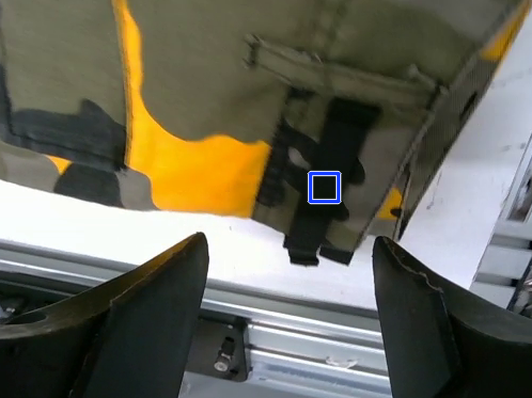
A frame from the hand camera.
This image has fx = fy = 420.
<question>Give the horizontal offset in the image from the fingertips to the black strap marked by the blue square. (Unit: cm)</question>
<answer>1.3 cm to the right, more or less.</answer>
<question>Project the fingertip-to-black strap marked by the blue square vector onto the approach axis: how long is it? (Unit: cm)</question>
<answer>The black strap marked by the blue square is 2.5 cm ahead.</answer>
